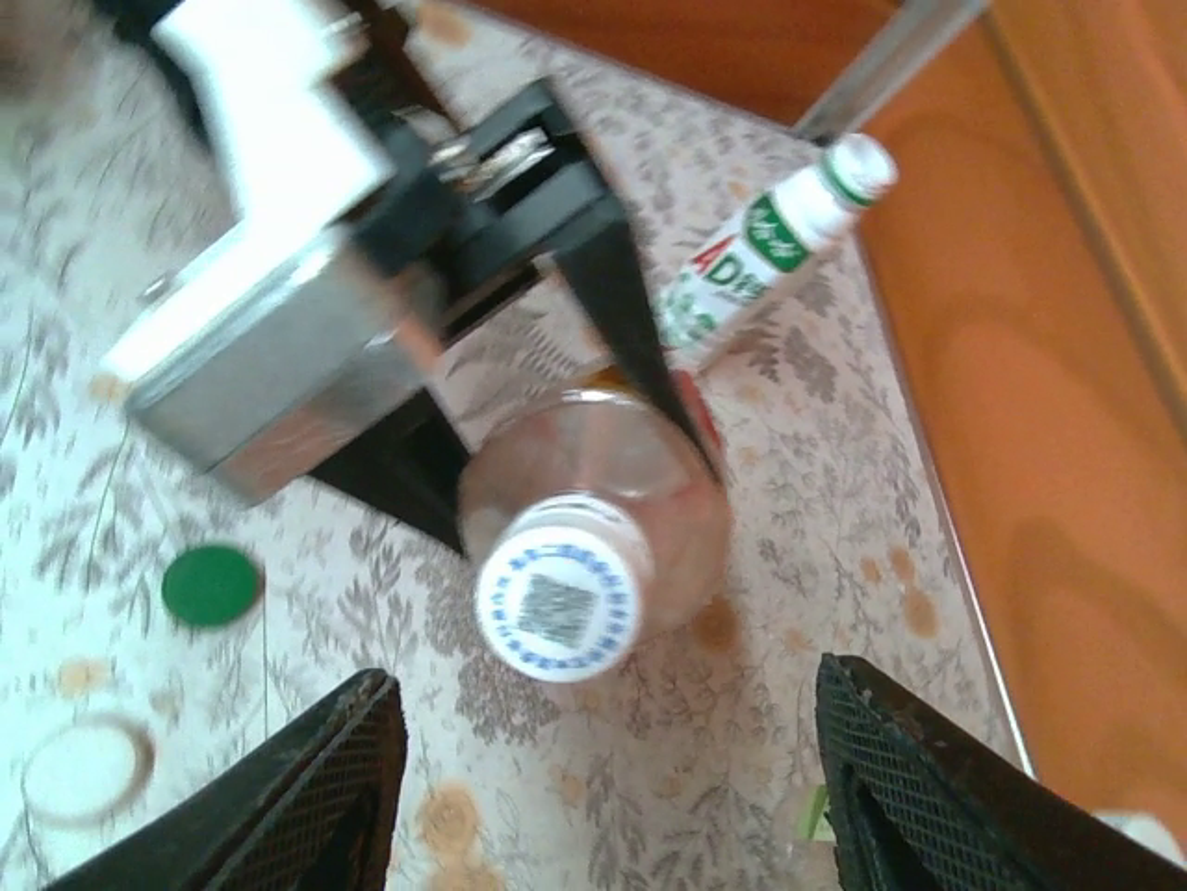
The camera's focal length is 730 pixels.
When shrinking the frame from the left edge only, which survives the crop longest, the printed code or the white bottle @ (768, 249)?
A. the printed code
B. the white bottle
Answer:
B. the white bottle
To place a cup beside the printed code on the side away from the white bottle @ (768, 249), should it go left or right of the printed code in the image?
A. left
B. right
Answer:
A. left
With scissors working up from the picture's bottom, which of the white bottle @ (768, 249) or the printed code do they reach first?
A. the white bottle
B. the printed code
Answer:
B. the printed code
